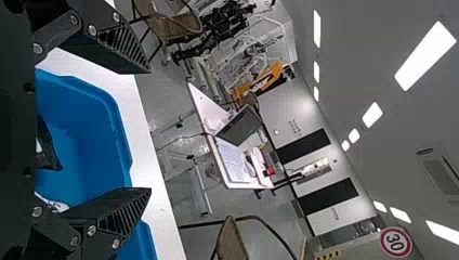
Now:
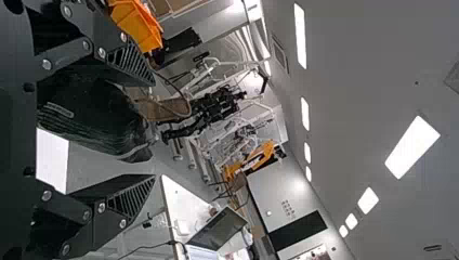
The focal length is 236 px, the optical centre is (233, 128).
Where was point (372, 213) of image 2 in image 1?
[375, 127]
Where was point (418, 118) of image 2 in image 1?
[437, 24]
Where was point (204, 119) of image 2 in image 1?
[213, 38]
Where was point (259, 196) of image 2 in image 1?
[267, 117]
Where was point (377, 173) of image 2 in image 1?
[384, 87]
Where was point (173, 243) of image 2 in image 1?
[205, 134]
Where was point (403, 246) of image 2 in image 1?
[398, 153]
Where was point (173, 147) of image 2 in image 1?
[185, 68]
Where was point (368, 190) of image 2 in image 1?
[373, 104]
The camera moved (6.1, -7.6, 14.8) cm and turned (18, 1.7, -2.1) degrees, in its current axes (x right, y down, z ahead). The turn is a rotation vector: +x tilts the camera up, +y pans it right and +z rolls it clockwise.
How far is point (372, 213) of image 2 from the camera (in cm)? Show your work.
Match in image 1: (375, 127)
Lens distortion: small
With the camera's turn undone = (375, 127) rotated by (-18, -1.7, 2.1) degrees = (371, 208)
Shift in y = 208 - 213 = -5 px, too small to triangulate
Depth by eye ~ 471.8 cm
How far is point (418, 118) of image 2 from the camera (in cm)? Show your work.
Match in image 1: (437, 24)
Lens distortion: small
With the camera's turn undone = (437, 24) rotated by (-18, -1.7, 2.1) degrees = (413, 112)
Shift in y = 112 - 118 = -6 px, too small to triangulate
Depth by eye ~ 226.6 cm
